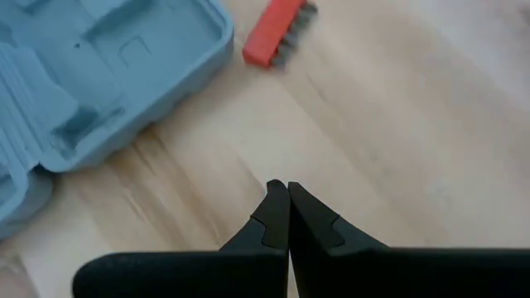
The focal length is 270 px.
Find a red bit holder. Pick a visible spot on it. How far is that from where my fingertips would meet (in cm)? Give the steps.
Where the fingertips would meet: at (289, 195), depth: about 10.9 cm
Red bit holder: at (286, 17), depth: about 15.1 cm
Ahead = object depth - fingertip depth = 15.1 - 10.9 = 4.2 cm
Right of the fingertips: about 0.2 cm
Down from the fingertips: about -9.3 cm
Straight-line distance = sqrt(ahead^2 + right^2 + down^2) = sqrt(4.2^2 + 0.2^2 + (-9.3)^2) = 10.2 cm
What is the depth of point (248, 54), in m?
0.150
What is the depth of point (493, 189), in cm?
13.1
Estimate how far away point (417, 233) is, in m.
0.131
